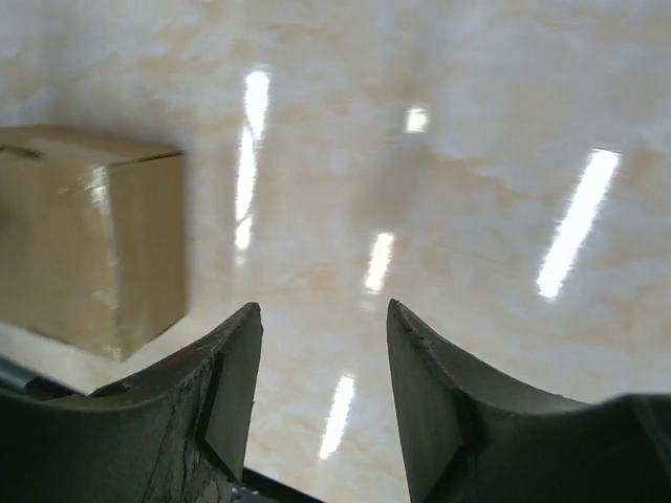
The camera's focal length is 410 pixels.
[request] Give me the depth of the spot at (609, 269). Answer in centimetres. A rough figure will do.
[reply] 19 cm
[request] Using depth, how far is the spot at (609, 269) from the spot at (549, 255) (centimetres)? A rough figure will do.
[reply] 3 cm
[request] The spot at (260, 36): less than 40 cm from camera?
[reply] yes
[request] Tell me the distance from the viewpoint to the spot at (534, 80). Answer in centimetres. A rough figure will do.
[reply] 18 cm
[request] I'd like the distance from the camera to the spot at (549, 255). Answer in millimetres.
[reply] 200 mm
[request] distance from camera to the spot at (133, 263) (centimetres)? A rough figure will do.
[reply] 21 cm
